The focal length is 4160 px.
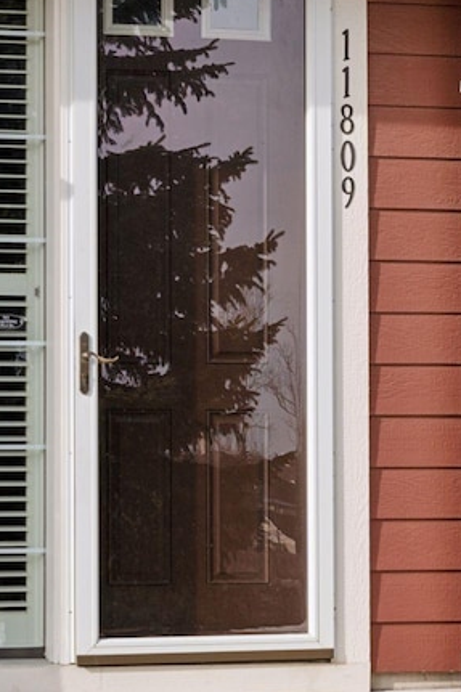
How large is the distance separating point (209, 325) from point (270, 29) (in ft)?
3.54

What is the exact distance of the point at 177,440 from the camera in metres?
14.2

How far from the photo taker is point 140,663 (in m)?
14.0

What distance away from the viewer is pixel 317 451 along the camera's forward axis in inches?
566

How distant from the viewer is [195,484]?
14234 millimetres

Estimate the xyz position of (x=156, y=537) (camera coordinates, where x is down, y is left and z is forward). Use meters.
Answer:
(0.65, 0.25, 14.14)

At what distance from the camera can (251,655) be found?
14.2m

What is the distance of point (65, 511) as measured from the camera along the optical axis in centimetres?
1389

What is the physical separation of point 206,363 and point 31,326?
2.04ft

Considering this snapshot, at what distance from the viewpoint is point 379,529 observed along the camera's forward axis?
1455cm

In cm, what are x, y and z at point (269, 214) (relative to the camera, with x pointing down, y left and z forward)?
(-46, -13, 1443)

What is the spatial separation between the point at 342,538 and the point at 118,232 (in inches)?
52.9

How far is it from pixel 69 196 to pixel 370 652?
192cm

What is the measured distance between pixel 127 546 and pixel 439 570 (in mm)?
1237

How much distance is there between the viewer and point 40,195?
14.1 metres

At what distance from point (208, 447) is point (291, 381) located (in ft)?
1.34

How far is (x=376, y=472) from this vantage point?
1457cm

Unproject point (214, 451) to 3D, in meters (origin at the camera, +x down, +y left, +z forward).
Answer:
(0.36, 0.06, 14.27)
